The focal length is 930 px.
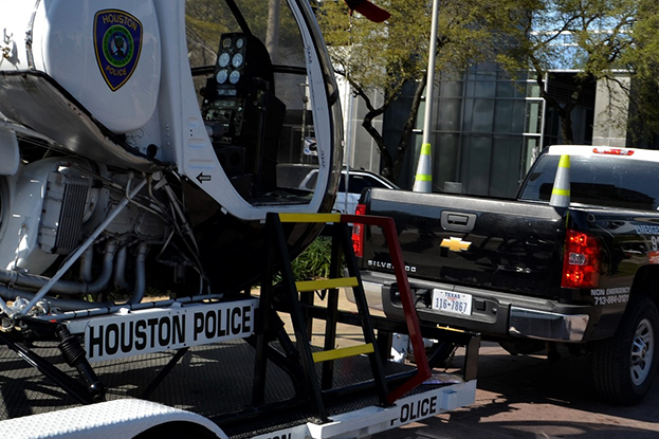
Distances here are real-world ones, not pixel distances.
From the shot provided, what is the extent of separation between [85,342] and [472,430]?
3966mm

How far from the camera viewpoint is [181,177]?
4.54 metres

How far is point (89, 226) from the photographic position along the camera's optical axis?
4.54m

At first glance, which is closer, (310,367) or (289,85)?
(310,367)

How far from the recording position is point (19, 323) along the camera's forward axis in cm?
399

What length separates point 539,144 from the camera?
33.0m

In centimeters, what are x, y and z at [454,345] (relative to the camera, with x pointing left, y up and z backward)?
(-77, -78, -598)

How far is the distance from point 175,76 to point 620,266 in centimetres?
449

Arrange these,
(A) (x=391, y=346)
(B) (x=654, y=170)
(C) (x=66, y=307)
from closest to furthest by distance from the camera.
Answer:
(C) (x=66, y=307), (A) (x=391, y=346), (B) (x=654, y=170)

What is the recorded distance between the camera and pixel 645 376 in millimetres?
8336

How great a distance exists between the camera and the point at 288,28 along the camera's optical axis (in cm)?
544

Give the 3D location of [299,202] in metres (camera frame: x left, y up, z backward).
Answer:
(0.17, 0.10, -5.45)

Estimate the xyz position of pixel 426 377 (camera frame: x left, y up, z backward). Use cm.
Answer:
(-53, -87, -529)

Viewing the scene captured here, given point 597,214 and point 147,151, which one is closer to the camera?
point 147,151

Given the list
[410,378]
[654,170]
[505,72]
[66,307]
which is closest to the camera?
[66,307]

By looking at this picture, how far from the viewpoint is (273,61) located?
5528mm

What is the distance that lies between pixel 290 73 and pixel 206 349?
2.25m

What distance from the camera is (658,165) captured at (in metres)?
9.72

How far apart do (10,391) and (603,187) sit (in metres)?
6.94

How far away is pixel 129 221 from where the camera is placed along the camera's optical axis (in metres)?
4.66

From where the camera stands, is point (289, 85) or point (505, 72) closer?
point (289, 85)

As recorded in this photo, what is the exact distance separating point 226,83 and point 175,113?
0.99 meters

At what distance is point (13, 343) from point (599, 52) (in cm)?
2571
